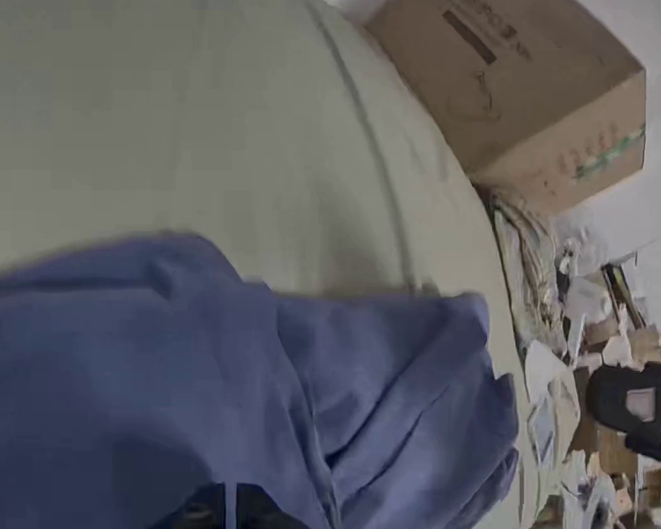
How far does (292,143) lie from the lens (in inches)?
10.72

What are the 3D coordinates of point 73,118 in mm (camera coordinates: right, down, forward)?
(-127, -86, 147)

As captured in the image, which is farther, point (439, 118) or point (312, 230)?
point (439, 118)

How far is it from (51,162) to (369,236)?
0.223 metres

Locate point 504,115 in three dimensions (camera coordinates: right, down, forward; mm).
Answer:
(382, -322, 684)

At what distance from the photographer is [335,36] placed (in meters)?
0.605

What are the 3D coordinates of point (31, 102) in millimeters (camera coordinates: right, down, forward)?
(-147, -98, 132)

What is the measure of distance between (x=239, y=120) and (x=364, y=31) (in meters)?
0.881

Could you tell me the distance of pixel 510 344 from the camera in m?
0.476

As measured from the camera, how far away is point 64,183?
0.417 ft

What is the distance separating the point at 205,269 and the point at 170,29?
248 mm

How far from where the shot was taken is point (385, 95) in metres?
0.575

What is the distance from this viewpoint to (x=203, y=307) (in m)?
0.146

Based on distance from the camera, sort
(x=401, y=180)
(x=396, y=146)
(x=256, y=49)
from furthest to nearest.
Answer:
(x=396, y=146) → (x=401, y=180) → (x=256, y=49)

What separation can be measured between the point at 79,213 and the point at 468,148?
77.1 centimetres

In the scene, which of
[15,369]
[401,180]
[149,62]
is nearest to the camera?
[15,369]

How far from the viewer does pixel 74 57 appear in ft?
0.548

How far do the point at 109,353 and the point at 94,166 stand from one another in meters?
0.095

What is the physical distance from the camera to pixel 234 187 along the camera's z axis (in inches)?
7.96

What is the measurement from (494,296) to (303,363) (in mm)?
413

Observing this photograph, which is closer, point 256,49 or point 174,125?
point 174,125

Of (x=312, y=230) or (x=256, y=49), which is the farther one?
(x=256, y=49)

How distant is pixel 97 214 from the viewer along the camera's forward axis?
133 millimetres
